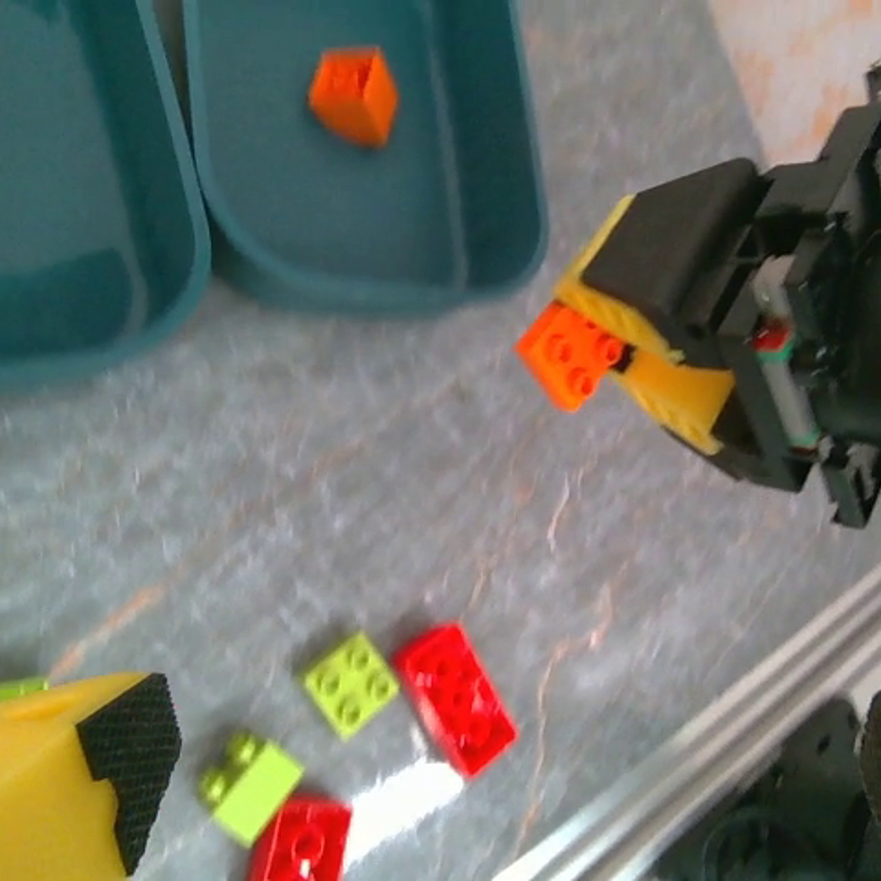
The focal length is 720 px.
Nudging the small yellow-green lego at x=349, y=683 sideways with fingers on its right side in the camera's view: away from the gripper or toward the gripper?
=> away from the gripper
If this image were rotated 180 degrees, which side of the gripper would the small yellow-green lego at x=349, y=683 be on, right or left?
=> right
